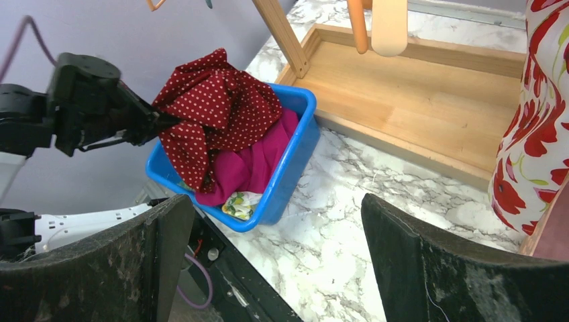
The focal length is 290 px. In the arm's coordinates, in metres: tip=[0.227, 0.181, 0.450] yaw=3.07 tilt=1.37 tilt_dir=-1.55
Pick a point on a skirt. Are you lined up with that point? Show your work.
Skirt: at (215, 111)
Spot straight below the gripper: (395, 277)
Error right in the picture ≈ -0.232 m
Error up in the picture ≈ 0.274 m
Picture right, in the arm's axes = (cos(yaw), sin(yaw)) = (cos(3.07), sin(3.07)) = (-0.997, 0.072)
Picture up, in the arm's axes = (-sin(yaw), cos(yaw)) = (-0.072, -0.997)
Move = error right × picture right + error up × picture up = -0.232 × (-0.997, 0.072) + 0.274 × (-0.072, -0.997) = (0.212, -0.290) m
Goal = tip + move = (0.227, 0.181) + (0.212, -0.290) = (0.439, -0.109) m
Distance to move = √(0.212² + (-0.290)²) = 0.359 m
Lined up (within 0.02 m)? 0.359 ≥ 0.02, so no
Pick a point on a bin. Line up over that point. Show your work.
Bin: at (296, 157)
Spot straight below the gripper: (395, 277)
Error right in the picture ≈ -0.143 m
Error up in the picture ≈ 0.228 m
Picture right, in the arm's axes = (cos(yaw), sin(yaw)) = (cos(3.07), sin(3.07)) = (-0.997, 0.072)
Picture up, in the arm's axes = (-sin(yaw), cos(yaw)) = (-0.072, -0.997)
Move = error right × picture right + error up × picture up = -0.143 × (-0.997, 0.072) + 0.228 × (-0.072, -0.997) = (0.126, -0.238) m
Goal = tip + move = (0.227, 0.181) + (0.126, -0.238) = (0.353, -0.057) m
Distance to move = √(0.126² + (-0.238)²) = 0.269 m
Already lined up (within 0.02 m)? 0.269 ≥ 0.02, so no
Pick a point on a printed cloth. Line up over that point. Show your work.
Printed cloth: at (242, 204)
Spot straight below the gripper: (395, 277)
Error right in the picture ≈ -0.256 m
Error up in the picture ≈ 0.142 m
Picture right, in the arm's axes = (cos(yaw), sin(yaw)) = (cos(3.07), sin(3.07)) = (-0.997, 0.072)
Picture up, in the arm's axes = (-sin(yaw), cos(yaw)) = (-0.072, -0.997)
Move = error right × picture right + error up × picture up = -0.256 × (-0.997, 0.072) + 0.142 × (-0.072, -0.997) = (0.245, -0.160) m
Goal = tip + move = (0.227, 0.181) + (0.245, -0.160) = (0.472, 0.021) m
Distance to move = √(0.245² + (-0.160)²) = 0.293 m
Already lined up (within 0.02 m)? 0.293 ≥ 0.02, so no
